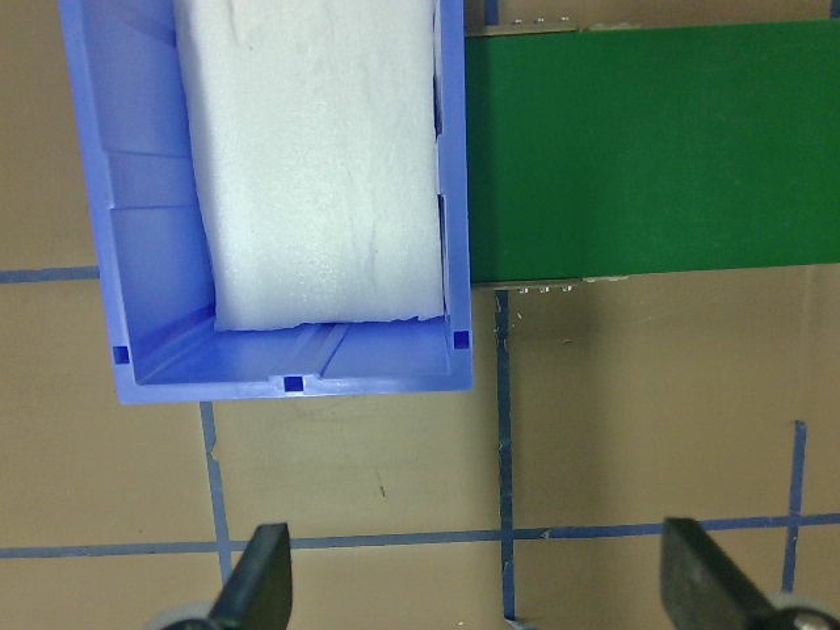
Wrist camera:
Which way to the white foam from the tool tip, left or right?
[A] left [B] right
[A]
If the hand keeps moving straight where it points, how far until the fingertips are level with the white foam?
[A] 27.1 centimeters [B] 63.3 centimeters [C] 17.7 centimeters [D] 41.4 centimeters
[A]
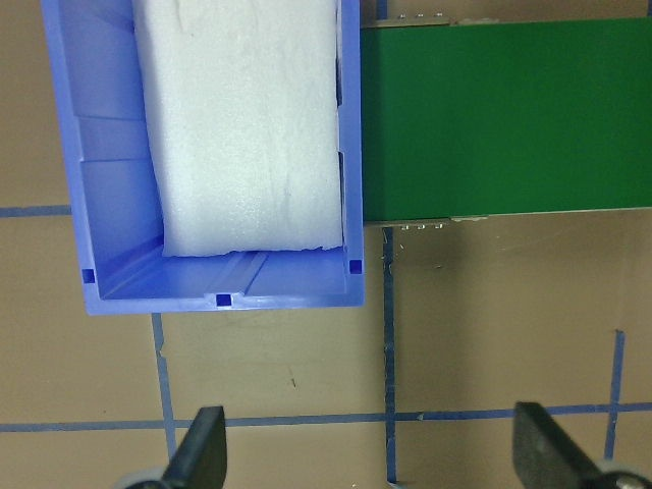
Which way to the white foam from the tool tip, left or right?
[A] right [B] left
[B]
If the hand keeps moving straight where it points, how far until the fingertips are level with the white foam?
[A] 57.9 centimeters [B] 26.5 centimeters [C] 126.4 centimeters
[B]
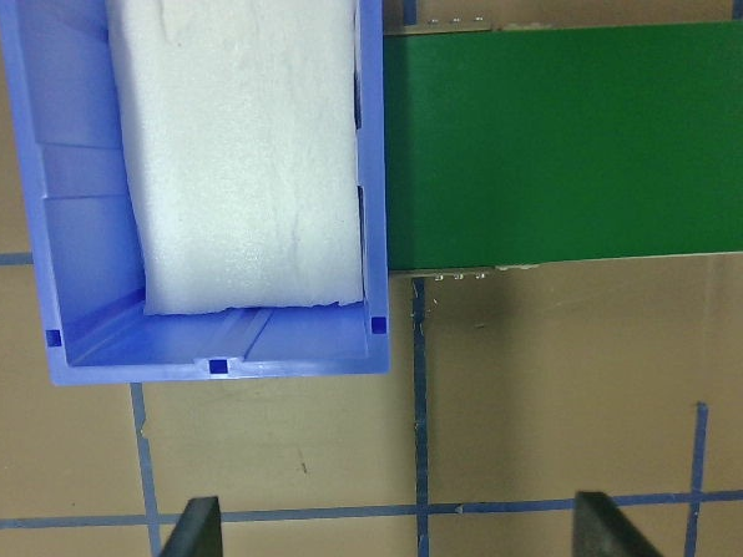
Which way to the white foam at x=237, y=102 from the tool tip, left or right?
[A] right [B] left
[B]
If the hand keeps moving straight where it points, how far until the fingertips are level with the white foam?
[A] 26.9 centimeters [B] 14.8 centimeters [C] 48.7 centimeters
[A]
